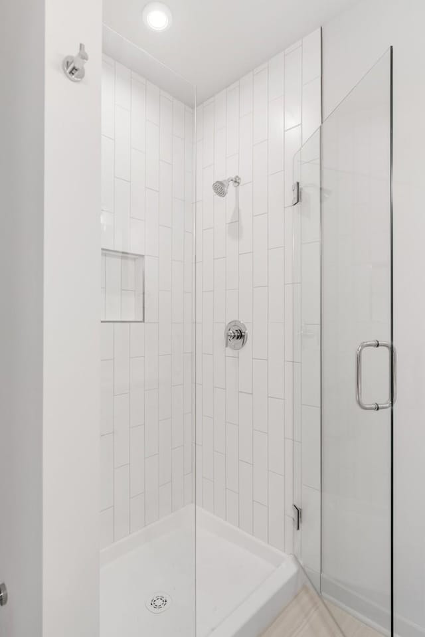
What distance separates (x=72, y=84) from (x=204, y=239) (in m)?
1.38

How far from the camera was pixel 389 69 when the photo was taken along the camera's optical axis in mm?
1004

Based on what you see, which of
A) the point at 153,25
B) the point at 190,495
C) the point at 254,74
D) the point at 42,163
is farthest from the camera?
the point at 254,74

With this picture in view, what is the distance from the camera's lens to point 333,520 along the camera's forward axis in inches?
53.1

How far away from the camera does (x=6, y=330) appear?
0.85 m

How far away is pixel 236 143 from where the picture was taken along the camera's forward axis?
192 cm

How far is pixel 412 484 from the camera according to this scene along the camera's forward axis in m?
1.28

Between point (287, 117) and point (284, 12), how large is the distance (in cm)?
40

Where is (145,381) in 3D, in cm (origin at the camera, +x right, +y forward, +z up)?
(-19, 99, -18)

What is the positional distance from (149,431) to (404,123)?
143 cm

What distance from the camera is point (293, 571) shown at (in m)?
1.53

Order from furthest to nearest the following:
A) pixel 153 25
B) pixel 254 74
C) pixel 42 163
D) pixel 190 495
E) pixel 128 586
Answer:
pixel 254 74
pixel 153 25
pixel 190 495
pixel 128 586
pixel 42 163

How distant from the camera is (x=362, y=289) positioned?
1.17 m

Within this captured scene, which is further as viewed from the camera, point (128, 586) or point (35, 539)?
point (128, 586)

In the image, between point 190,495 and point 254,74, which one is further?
point 254,74

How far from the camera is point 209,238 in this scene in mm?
2041

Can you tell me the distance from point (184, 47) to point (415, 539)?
7.59ft

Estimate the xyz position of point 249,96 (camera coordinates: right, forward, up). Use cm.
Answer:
(20, 187, 119)

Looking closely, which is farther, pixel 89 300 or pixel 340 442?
pixel 340 442

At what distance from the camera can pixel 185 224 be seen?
112 cm

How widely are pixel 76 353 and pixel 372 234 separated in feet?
3.15

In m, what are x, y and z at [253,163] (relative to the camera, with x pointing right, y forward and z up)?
(0.22, 1.85, 0.83)

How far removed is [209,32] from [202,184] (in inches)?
28.2
